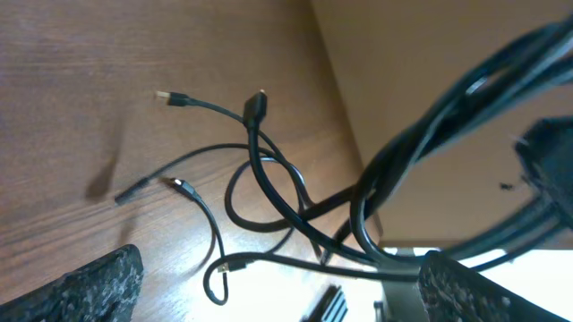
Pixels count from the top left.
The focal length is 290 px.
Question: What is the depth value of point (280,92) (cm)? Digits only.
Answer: 61.4

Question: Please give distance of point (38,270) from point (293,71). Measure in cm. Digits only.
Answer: 56.6

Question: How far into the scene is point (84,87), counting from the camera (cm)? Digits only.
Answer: 31.8

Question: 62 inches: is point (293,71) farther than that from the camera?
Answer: No

